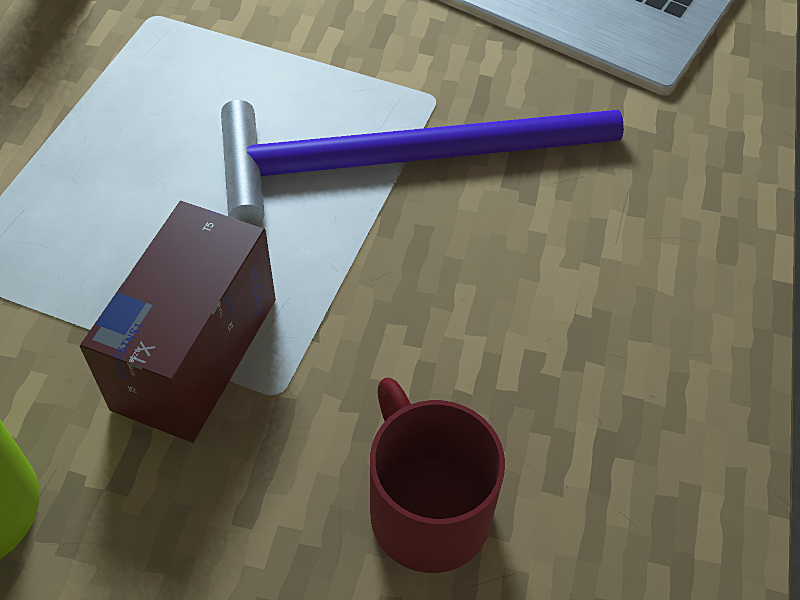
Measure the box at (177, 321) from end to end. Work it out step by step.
True size ≈ 14.8 cm
Edges: (124, 415), (237, 219)
Size in pixels = √((237 - 124)² + (415 - 219)²) = 226 px
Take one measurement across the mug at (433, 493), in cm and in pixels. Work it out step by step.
True size ≈ 10.5 cm
Edges: (424, 572), (444, 401)
Size in pixels = √((444 - 424)² + (572 - 401)²) = 172 px
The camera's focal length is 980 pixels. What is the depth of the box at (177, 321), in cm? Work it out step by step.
Depth = focal length × true size / size in pixels = 980 × 14.8 / 226 = 64.2 cm
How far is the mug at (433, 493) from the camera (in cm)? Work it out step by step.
Depth = focal length × true size / size in pixels = 980 × 10.5 / 172 = 59.8 cm
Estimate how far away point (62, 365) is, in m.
0.669
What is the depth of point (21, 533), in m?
0.595
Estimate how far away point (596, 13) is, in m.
0.874
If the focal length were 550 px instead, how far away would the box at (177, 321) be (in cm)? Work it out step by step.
Depth = focal length × true size / size in pixels = 550 × 14.8 / 226 = 36.0 cm
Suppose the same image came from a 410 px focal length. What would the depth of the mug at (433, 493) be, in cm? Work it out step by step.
Depth = focal length × true size / size in pixels = 410 × 10.5 / 172 = 25.0 cm
